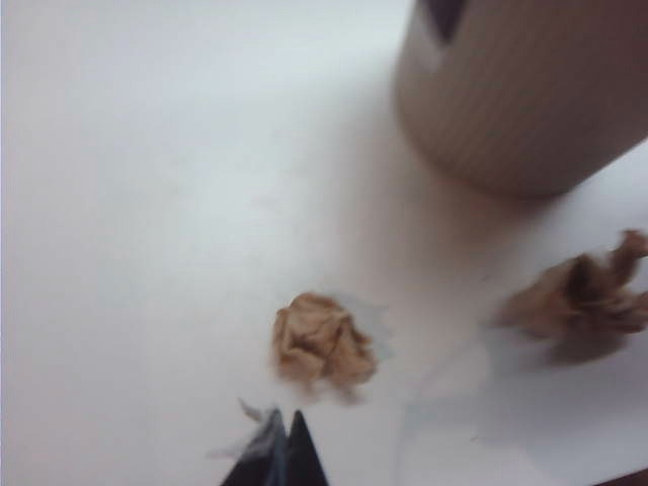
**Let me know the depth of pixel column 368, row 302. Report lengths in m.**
0.318 m

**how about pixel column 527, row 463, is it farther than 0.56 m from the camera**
no

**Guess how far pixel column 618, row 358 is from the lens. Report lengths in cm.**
33.3 cm

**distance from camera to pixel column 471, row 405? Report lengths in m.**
0.303 m

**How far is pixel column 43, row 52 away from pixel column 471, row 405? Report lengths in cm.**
40.8 cm

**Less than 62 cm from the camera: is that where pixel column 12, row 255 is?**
yes

